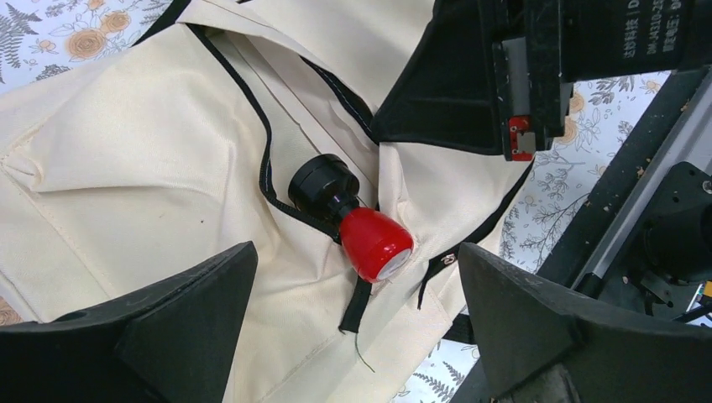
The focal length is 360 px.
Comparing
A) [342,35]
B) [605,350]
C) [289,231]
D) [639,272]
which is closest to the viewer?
[605,350]

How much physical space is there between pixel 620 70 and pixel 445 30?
6.6cm

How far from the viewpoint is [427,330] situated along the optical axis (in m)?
0.274

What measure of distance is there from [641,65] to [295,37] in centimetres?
21.6

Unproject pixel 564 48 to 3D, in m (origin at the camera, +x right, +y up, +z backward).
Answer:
(0.073, 0.055, -0.125)

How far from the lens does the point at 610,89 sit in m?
0.413

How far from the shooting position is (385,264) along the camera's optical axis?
18.4cm

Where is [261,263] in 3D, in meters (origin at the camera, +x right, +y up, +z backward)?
(-0.057, -0.034, -0.212)

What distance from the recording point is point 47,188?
221mm

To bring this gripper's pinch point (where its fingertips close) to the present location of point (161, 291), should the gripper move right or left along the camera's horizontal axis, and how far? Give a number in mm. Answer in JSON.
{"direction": "left", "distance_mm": 48}

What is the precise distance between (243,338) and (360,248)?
9.4cm

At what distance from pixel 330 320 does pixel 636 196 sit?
0.351 meters

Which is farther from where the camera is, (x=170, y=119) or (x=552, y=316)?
(x=170, y=119)

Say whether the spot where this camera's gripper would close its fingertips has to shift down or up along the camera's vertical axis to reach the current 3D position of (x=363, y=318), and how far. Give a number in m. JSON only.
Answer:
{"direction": "down", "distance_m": 0.053}

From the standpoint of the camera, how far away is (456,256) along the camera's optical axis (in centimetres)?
27.7

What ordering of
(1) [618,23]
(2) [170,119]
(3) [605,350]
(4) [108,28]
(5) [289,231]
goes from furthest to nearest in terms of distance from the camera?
(4) [108,28] → (2) [170,119] → (5) [289,231] → (1) [618,23] → (3) [605,350]

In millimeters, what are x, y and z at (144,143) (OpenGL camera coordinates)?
(-134, 39, -226)

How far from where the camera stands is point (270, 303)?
21.4 centimetres

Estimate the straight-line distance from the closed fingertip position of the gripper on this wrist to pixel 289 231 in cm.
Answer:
6.8

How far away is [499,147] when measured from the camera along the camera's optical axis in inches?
6.30

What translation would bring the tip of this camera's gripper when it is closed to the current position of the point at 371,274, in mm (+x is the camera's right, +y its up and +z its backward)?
(9, -17, -35)

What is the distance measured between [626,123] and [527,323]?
1.397ft

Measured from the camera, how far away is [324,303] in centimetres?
22.1

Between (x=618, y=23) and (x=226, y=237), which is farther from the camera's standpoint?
(x=226, y=237)

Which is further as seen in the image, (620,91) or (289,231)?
(620,91)

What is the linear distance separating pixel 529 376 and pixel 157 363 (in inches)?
3.34

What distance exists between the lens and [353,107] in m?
0.221
